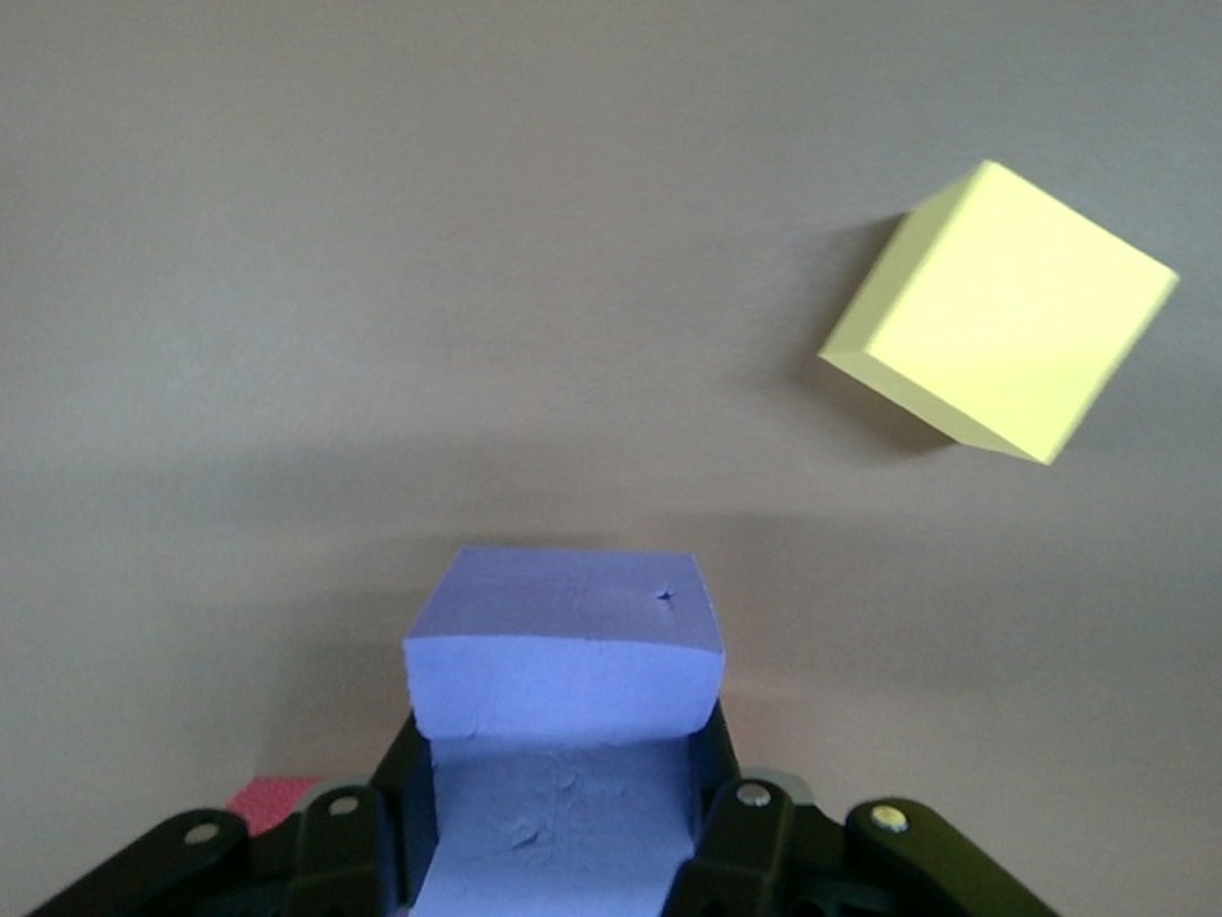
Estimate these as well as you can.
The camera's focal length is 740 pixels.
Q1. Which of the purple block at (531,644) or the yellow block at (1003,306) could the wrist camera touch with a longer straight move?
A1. The yellow block.

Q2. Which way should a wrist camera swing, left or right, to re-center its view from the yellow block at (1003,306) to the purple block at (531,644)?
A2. Left.

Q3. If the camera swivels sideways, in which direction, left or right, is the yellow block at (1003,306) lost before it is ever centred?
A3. Left.

